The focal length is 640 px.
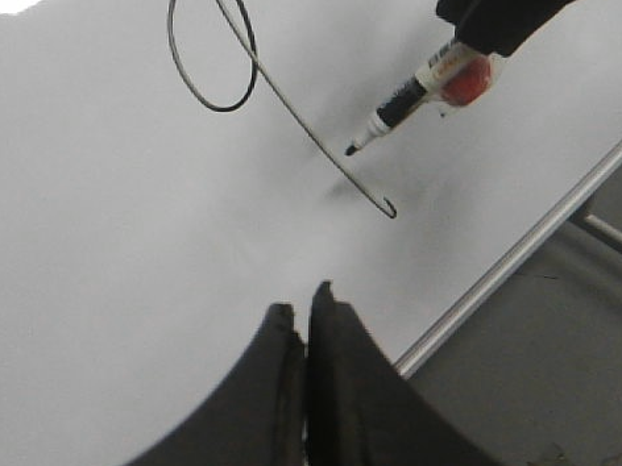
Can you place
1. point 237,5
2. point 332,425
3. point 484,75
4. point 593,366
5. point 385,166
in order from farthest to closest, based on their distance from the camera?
point 593,366, point 385,166, point 237,5, point 484,75, point 332,425

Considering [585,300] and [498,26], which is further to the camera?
[585,300]

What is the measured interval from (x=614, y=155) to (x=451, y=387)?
2.491 feet

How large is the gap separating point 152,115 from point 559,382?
1.050 metres

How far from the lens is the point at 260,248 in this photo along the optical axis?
1.239 feet

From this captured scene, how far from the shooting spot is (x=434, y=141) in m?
0.424

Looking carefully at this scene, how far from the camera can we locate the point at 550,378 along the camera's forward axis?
118.3 centimetres

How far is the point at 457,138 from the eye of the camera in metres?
0.433

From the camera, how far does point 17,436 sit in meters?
0.327

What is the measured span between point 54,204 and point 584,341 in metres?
1.120

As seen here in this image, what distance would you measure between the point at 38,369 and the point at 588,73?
0.417 meters

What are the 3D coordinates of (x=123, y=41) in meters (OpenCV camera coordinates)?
(-0.093, -0.095, 0.317)

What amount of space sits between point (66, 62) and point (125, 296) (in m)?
0.122

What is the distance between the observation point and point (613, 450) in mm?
1109

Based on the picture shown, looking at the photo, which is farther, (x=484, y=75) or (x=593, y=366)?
(x=593, y=366)

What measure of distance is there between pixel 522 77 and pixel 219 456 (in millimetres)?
429

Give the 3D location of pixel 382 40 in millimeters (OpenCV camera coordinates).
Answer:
(44, -118, 392)

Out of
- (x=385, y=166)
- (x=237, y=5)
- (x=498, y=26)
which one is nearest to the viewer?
(x=498, y=26)

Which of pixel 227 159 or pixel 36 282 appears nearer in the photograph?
pixel 36 282

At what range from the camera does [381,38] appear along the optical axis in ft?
1.283

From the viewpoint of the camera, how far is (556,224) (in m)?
0.497

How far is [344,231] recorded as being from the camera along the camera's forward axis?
1.329ft

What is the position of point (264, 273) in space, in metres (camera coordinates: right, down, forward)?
(-0.028, 0.024, 0.382)
